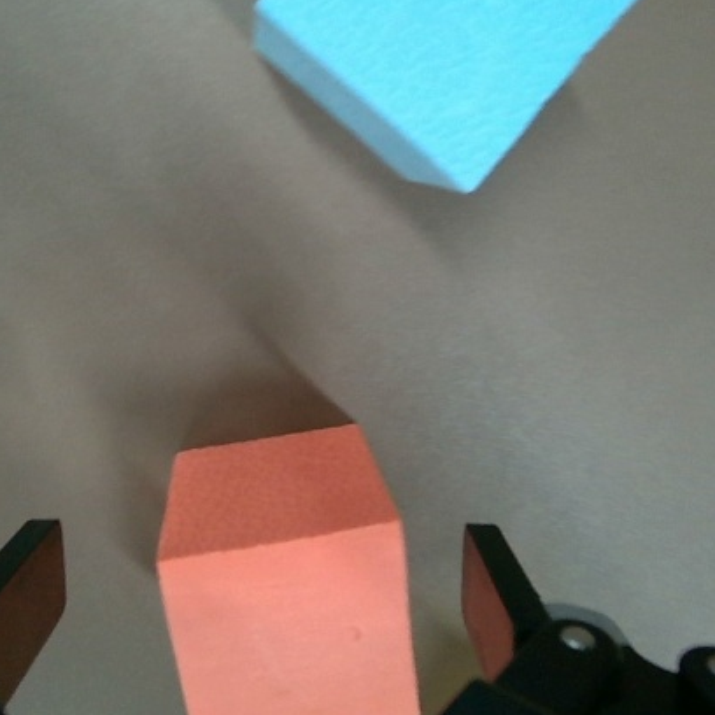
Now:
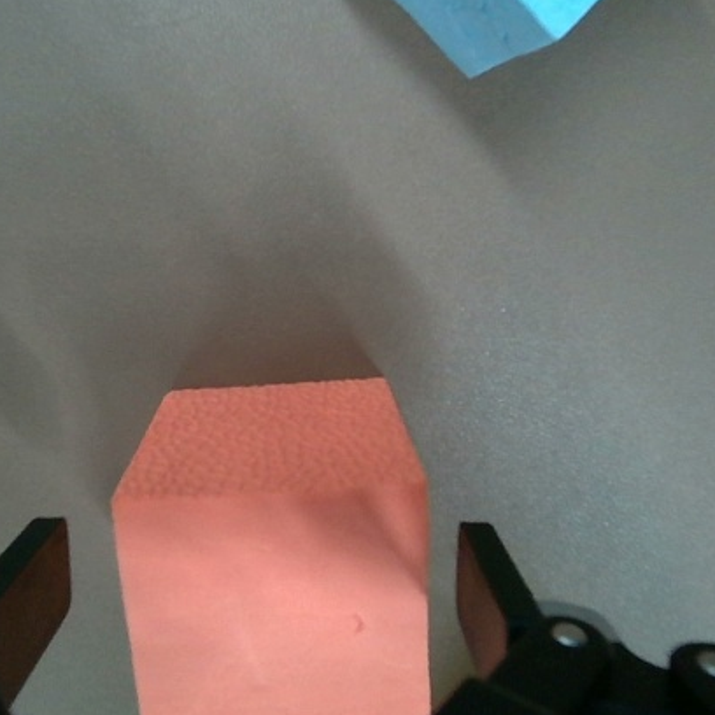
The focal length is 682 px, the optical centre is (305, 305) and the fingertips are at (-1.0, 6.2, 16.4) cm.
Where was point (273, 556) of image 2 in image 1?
[285, 588]
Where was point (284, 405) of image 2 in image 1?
[278, 459]
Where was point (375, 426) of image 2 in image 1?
[355, 472]
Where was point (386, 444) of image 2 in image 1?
[365, 488]
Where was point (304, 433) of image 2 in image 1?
[298, 484]
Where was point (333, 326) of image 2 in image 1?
[309, 386]
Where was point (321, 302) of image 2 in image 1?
[296, 368]
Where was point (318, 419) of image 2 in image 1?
[307, 470]
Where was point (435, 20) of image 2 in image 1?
[376, 144]
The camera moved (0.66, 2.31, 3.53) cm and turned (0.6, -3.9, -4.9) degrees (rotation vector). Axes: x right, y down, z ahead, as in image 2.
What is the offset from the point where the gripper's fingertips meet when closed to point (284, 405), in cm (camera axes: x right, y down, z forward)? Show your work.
Same point in image 1: (278, 459)
Lens distortion: small
Without the rotation = (278, 459) rotated by (-0.6, 3.9, 4.9) degrees = (311, 465)
Parallax in y = 465 - 405 = 60 px
Pixels from centre = 465 - 305 = 160 px
Depth = (focal length * move down - pixels from centre * move ahead) / parallax = (682 * 2.31 - 160 * 3.53) / 60 = (1575.42 - 564.8) / 60 = 1010.62 / 60 = 16.8 cm
Right of the camera = (x - centre x) * depth / focal length = (284 - 305) * 16.8 / 682 = -0.5 cm
Down from the camera = (y - centre y) * depth / focal length = (405 - 305) * 16.8 / 682 = 2.5 cm
Offset = (right, down, depth) - fingertips = (-0.5, 2.5, 16.8) - (-1.0, 6.2, 16.4) = (0.5, -3.7, 0.4) cm
Between the fingers? no
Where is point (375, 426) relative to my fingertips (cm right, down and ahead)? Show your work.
Same point in image 1: (355, 472)
Lens distortion: small
Without the rotation = (355, 472) rotated by (-0.6, 3.9, 4.9) degrees = (387, 486)
Parallax in y = 486 - 426 = 60 px
Pixels from centre = 486 - 305 = 181 px
Depth = (focal length * move down - pixels from centre * move ahead) / parallax = (682 * 2.31 - 181 * 3.53) / 60 = (1575.42 - 638.93) / 60 = 936.49 / 60 = 15.6 cm
Right of the camera = (x - centre x) * depth / focal length = (375 - 305) * 15.6 / 682 = 1.6 cm
Down from the camera = (y - centre y) * depth / focal length = (426 - 305) * 15.6 / 682 = 2.8 cm
Offset = (right, down, depth) - fingertips = (1.6, 2.8, 15.6) - (-1.0, 6.2, 16.4) = (2.6, -3.4, -0.8) cm
Between the fingers? no
